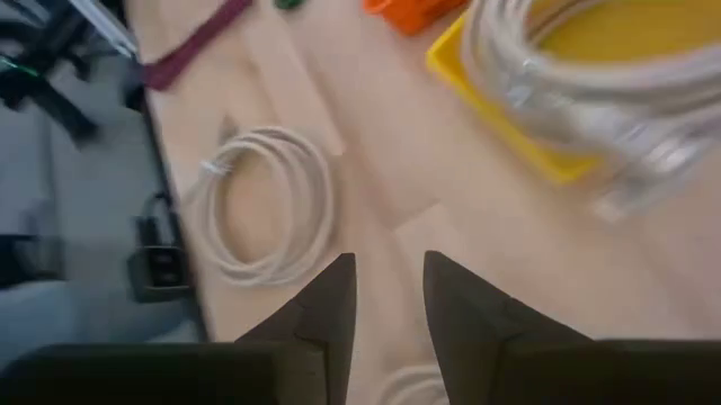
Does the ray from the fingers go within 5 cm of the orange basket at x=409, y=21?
no

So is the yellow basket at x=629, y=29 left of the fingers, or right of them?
right

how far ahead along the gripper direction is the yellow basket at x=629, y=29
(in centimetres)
15 cm

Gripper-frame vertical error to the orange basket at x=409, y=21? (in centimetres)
up 9 cm

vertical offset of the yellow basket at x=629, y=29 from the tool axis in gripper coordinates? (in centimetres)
up 8 cm

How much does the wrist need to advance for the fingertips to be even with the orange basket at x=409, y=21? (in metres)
0.21 m

